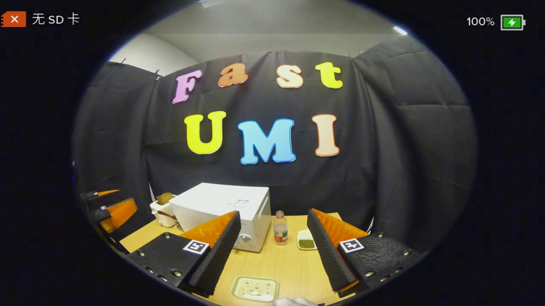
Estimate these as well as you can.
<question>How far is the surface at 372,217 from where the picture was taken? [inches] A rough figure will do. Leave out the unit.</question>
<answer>30</answer>
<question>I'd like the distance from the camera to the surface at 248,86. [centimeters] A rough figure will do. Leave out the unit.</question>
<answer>80</answer>
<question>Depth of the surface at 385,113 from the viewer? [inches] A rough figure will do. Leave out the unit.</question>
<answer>22</answer>
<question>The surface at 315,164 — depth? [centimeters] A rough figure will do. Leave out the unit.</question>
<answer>82</answer>
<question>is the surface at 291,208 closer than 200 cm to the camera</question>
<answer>yes</answer>
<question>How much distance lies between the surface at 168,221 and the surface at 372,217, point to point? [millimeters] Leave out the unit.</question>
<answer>1417</answer>
